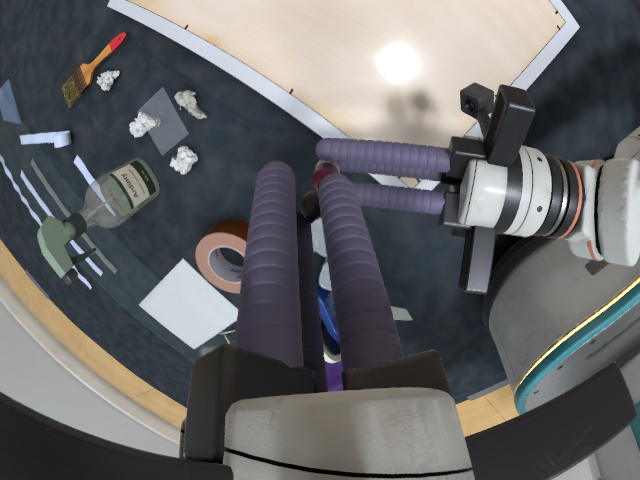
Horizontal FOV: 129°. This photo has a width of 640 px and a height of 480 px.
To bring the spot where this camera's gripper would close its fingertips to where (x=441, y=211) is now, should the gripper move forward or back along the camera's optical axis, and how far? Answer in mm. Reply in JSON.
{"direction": "forward", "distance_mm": 48}

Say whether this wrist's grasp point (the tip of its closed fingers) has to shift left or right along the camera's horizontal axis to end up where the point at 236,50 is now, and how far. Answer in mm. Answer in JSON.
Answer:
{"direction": "left", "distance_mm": 105}

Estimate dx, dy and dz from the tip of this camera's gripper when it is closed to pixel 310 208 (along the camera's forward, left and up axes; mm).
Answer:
(-10, -5, -10)

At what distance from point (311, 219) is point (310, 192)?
0.018 metres

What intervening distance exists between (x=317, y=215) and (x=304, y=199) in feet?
0.037

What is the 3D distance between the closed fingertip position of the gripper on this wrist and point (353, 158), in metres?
0.065

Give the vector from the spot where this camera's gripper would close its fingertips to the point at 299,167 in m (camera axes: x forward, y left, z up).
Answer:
(0.284, 0.022, 0.086)

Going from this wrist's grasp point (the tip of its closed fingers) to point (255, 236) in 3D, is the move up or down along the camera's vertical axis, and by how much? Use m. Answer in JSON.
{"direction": "down", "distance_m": 0.023}

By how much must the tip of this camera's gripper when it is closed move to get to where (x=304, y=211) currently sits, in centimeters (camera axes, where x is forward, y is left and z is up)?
(-0.8, -0.2, -1.1)

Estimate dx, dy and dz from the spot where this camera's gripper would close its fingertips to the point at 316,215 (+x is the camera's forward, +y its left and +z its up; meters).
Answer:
(-0.010, -0.008, -0.013)

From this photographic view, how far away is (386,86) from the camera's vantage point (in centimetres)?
32.7

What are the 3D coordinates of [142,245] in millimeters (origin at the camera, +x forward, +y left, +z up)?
(543, 392, -12)

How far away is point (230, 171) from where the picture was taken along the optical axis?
43.6 centimetres

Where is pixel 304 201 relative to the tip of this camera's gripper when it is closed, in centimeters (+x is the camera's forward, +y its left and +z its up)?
(-0.5, -0.2, -0.6)

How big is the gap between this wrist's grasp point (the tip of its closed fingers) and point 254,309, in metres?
0.084

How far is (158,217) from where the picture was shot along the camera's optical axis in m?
0.499

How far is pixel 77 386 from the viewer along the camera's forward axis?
956 mm

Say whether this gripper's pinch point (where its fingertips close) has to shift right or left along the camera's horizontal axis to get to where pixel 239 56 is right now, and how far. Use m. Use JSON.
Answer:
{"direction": "left", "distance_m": 0.101}

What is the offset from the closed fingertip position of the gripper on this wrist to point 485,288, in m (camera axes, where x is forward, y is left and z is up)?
(0.034, -0.125, -0.058)
